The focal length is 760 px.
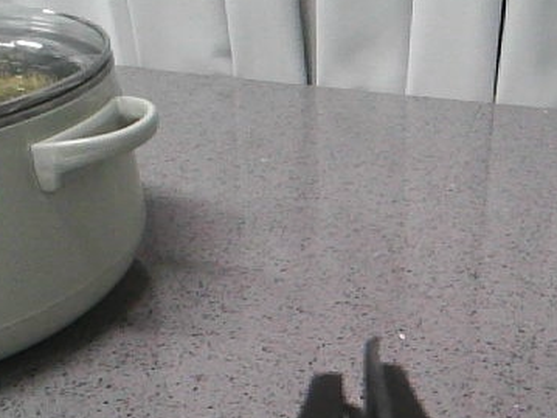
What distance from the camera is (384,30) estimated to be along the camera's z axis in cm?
76.9

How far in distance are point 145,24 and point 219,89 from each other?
5.24 inches

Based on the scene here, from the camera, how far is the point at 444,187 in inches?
23.09

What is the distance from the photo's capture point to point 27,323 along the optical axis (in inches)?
15.58

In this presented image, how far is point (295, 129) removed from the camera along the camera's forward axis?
70.2cm

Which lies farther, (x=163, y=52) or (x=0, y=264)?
(x=163, y=52)

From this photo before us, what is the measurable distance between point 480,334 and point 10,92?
33.3 centimetres

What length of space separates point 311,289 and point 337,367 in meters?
0.076

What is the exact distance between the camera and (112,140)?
1.216ft

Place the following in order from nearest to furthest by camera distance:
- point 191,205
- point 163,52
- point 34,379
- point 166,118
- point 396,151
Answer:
point 34,379 → point 191,205 → point 396,151 → point 166,118 → point 163,52

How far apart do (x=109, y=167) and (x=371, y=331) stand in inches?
6.59

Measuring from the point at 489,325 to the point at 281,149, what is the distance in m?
0.290

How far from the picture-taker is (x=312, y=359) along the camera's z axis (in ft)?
1.336

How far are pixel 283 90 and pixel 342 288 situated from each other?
1.232 feet

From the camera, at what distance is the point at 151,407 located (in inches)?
15.02

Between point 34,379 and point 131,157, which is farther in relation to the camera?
point 131,157

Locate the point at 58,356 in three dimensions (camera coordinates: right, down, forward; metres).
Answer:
(-0.117, 0.079, 0.422)

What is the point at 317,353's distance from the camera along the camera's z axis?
1.348 feet

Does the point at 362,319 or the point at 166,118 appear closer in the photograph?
the point at 362,319

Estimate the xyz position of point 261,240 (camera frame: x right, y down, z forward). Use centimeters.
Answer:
(-1.1, 2.1, 52.4)

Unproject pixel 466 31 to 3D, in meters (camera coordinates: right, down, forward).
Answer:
(0.182, -0.172, 0.733)

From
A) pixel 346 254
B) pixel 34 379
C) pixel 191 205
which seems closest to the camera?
pixel 34 379

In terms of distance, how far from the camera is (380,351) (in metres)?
0.409
